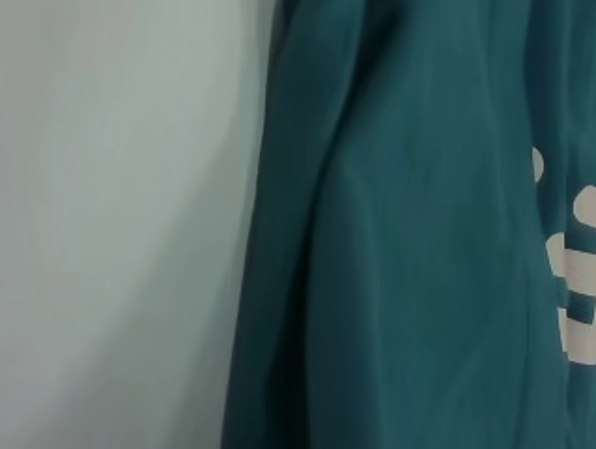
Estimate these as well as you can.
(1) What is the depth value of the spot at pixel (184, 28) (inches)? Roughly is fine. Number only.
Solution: 8
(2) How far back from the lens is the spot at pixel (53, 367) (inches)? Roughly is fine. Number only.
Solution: 7
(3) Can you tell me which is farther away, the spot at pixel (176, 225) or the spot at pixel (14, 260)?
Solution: spot at pixel (176, 225)
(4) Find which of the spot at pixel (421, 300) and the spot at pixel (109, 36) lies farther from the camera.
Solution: spot at pixel (421, 300)
